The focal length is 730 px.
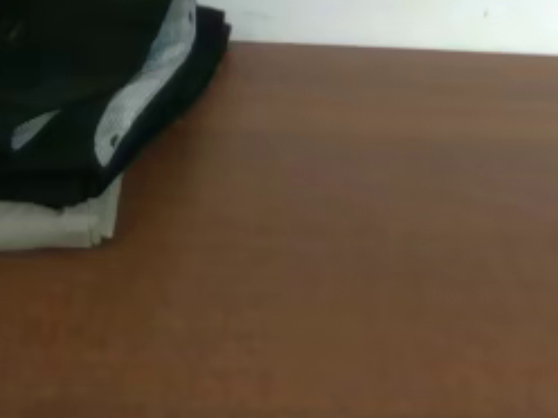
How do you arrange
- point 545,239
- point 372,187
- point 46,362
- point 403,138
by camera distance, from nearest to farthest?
point 46,362 < point 545,239 < point 372,187 < point 403,138

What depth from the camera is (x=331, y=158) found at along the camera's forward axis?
46.4 cm

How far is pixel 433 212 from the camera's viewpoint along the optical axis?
0.421 meters

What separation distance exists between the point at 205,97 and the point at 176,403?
0.897ft

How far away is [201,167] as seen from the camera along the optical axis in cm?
45.2

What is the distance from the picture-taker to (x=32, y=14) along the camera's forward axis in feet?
1.672

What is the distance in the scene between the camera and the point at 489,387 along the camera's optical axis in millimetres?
319

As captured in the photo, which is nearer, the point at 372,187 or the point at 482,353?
the point at 482,353

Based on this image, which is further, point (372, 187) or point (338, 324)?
point (372, 187)

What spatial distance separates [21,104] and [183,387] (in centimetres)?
16.5

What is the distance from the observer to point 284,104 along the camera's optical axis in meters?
0.522

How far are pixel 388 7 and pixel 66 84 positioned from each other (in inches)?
11.69

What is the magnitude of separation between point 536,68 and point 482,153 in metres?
0.158

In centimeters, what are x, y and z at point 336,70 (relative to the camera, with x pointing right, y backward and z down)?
(4.6, -57.1, -11.0)

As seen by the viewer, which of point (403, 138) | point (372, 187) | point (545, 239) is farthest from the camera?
point (403, 138)

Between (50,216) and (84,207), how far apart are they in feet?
0.056

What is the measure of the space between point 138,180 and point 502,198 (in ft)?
0.713

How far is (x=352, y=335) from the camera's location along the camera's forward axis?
0.341 m

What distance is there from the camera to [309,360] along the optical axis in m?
0.329

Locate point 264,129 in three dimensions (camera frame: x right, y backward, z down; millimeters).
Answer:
(-10, -494, -55)

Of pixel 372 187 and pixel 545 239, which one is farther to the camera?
pixel 372 187

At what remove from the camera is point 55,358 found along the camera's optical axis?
1.064 ft

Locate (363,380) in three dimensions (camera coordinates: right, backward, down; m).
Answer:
(0.036, -0.320, 0.072)
